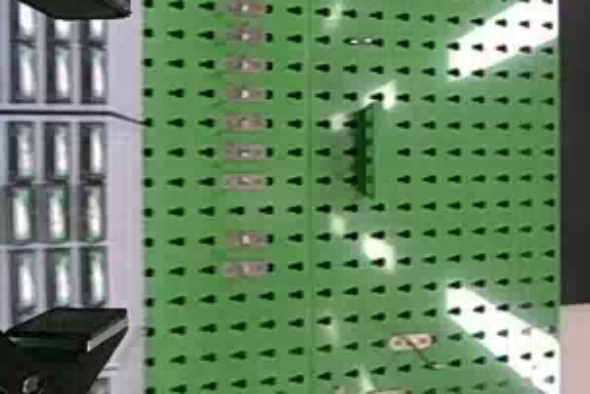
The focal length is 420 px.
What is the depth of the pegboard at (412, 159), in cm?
77.8
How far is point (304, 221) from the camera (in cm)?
73.8
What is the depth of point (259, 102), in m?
0.73
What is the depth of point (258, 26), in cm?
72.7
